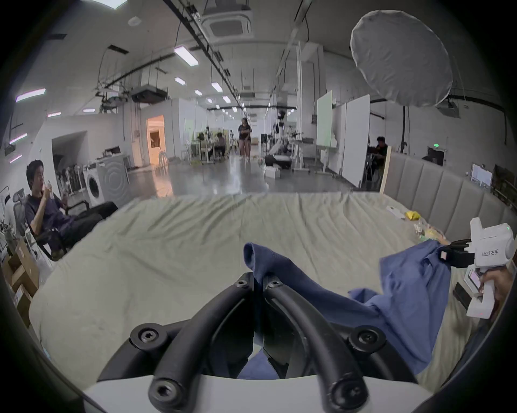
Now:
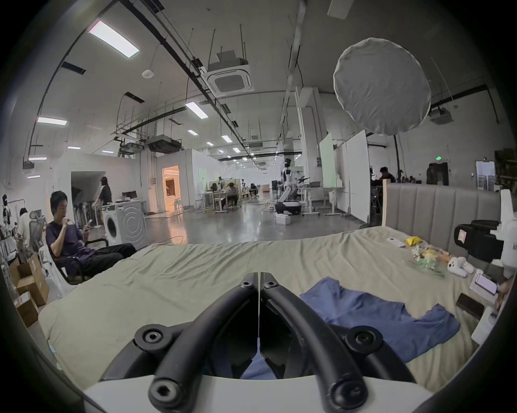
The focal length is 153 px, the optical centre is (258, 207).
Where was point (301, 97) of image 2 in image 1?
[304, 52]
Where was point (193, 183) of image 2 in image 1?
[179, 134]
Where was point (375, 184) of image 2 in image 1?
[371, 151]
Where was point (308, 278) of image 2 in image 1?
[312, 237]
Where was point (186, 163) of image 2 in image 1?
[172, 113]
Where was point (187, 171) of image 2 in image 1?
[173, 121]
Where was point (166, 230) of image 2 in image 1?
[150, 184]
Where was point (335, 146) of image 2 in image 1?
[334, 105]
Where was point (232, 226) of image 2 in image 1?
[218, 177]
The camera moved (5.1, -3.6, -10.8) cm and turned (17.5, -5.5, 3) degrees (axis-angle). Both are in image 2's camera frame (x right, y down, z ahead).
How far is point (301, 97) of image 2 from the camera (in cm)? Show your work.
Match in image 1: (304, 52)
Lens distortion: too large to triangulate
Depth by eye ≈ 365.8 cm
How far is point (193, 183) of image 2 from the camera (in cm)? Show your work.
Match in image 1: (179, 134)
Lens distortion: too large to triangulate
Depth by eye ≈ 636.1 cm
